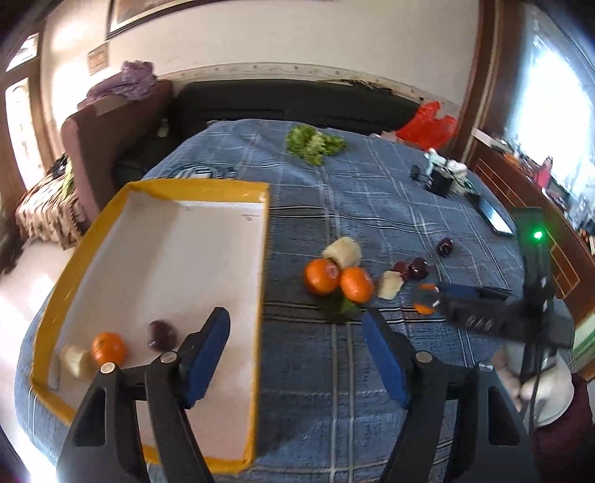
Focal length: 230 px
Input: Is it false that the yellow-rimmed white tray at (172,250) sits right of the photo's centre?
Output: yes
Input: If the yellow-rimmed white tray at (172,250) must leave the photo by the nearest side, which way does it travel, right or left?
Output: left
